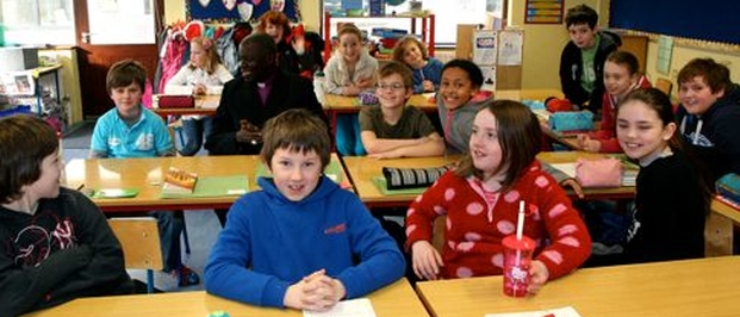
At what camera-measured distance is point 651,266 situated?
2.05 meters

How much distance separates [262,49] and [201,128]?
2.23m

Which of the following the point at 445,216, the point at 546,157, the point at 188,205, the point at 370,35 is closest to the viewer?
the point at 445,216

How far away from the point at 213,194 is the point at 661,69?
5353 mm

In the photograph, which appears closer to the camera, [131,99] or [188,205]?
[188,205]

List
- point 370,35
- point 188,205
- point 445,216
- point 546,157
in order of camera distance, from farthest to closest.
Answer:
point 370,35 → point 546,157 → point 188,205 → point 445,216

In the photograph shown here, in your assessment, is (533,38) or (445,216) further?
(533,38)

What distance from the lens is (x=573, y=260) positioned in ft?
6.57

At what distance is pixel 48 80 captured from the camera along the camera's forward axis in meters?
7.20

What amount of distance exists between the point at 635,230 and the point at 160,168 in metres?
2.06

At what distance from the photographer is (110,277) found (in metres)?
1.99

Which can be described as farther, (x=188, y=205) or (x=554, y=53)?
(x=554, y=53)

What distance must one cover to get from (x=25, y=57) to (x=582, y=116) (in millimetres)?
5108

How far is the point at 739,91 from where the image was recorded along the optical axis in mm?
3534

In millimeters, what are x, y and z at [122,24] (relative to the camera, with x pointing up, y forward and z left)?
(1432, 7733, 2648)

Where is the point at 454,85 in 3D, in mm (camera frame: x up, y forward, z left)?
(350, 3466, -404)

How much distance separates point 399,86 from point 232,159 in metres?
0.90

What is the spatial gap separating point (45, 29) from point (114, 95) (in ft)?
15.3

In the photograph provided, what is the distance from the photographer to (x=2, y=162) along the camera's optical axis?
6.08 ft

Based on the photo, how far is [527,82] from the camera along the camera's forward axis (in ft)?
26.8

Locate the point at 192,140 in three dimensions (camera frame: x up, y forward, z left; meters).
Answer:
(0.14, 5.65, 1.39)

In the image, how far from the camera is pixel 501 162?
7.40 feet

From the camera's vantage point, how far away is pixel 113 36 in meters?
7.73
